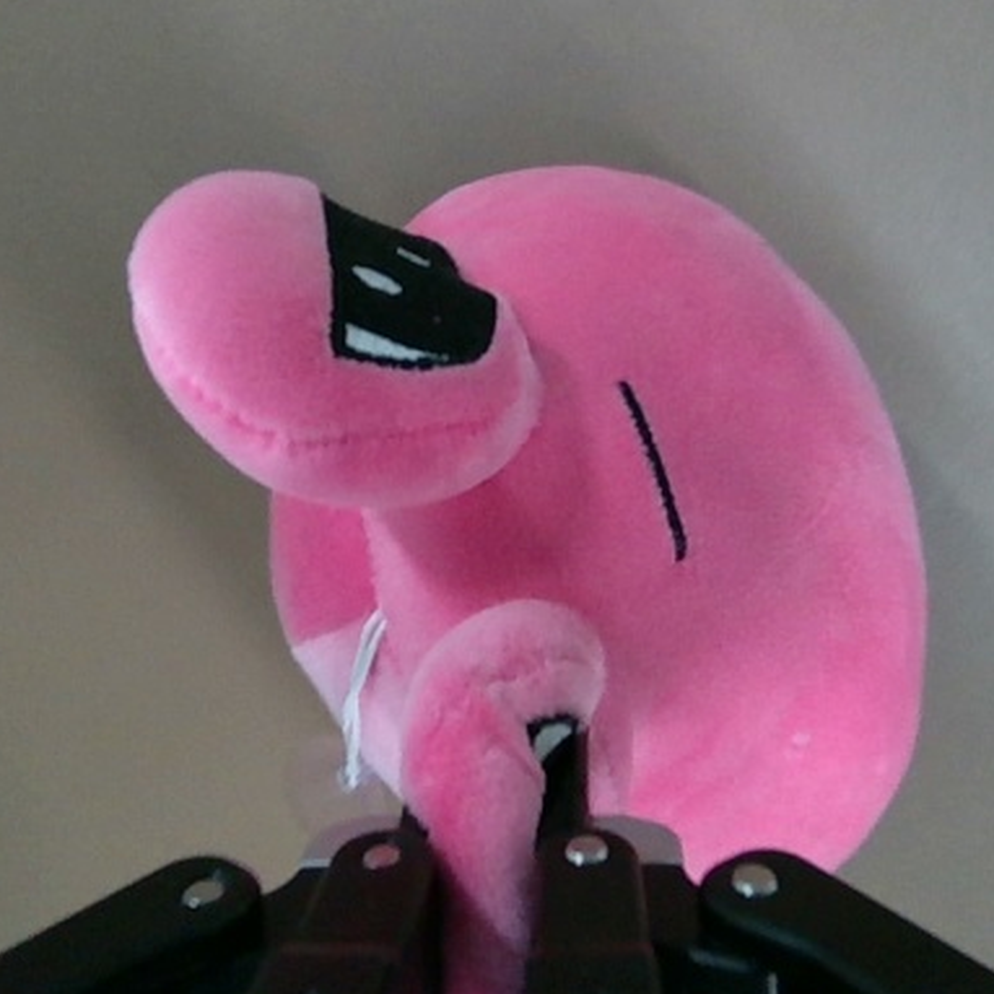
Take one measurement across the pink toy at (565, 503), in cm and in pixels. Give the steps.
Actual size ≈ 13.5 cm
Opposite edges: (289, 630), (862, 367)
Apparent size = √((862 - 289)² + (630 - 367)²) = 630 px
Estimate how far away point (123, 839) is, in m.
0.427
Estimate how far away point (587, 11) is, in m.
0.342
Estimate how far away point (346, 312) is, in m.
0.143
